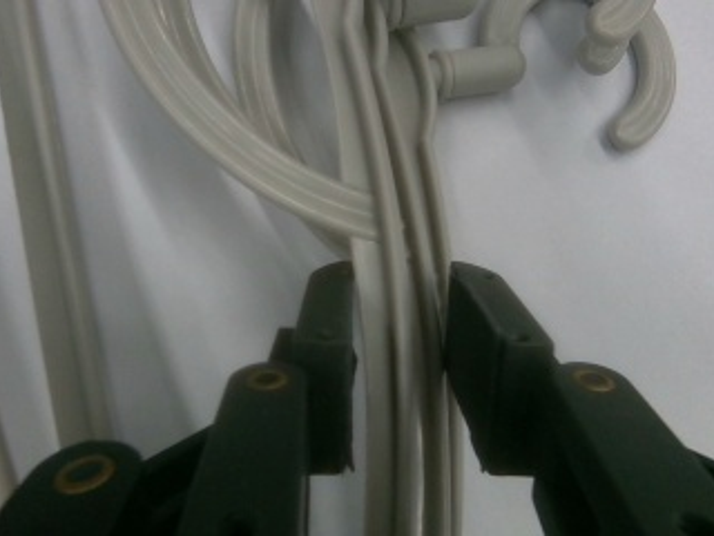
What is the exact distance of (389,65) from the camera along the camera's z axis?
0.131 m

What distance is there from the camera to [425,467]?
0.089m

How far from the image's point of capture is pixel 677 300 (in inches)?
5.72

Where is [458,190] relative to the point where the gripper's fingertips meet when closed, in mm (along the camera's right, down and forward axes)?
(20, -29, 27)

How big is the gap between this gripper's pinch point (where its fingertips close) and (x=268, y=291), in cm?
3.5

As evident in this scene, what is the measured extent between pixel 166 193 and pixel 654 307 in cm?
14.3

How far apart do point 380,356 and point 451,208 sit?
0.065 metres

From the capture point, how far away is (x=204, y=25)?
134 millimetres

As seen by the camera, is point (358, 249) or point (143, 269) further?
point (143, 269)

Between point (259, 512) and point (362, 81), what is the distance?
72 mm

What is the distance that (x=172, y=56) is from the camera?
82 millimetres

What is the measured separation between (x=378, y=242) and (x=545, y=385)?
0.037m

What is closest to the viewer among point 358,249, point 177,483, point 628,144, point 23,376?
point 177,483

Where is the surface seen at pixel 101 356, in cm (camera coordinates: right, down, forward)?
(-6.3, 2.2, 11.9)

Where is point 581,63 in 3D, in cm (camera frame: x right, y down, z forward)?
(6.6, -6.0, 14.2)

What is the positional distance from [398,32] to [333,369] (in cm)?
10.1

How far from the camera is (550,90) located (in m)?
0.148

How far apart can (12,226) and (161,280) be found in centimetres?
3.9

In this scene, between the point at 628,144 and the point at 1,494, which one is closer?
the point at 1,494

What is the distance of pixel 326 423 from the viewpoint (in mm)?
72

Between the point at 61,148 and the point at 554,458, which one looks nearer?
the point at 554,458

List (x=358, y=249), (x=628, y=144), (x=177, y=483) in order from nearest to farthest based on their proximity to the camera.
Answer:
1. (x=177, y=483)
2. (x=358, y=249)
3. (x=628, y=144)

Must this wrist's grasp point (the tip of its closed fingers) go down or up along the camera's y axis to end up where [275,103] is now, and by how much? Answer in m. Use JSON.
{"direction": "up", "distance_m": 0.043}

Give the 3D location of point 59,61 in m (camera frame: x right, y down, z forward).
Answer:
(-0.078, -0.054, 0.127)

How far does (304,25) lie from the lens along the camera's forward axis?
0.137 metres

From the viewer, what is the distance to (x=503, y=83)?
0.139 m

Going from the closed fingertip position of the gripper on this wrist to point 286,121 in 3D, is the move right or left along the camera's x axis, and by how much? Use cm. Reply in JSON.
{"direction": "left", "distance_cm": 2.5}
